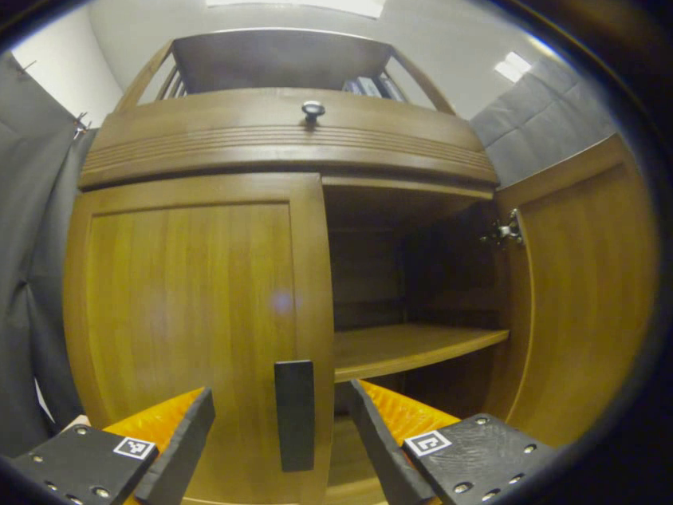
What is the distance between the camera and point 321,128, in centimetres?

approx. 20.3 centimetres

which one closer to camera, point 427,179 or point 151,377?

point 151,377

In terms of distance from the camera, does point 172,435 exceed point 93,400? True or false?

false

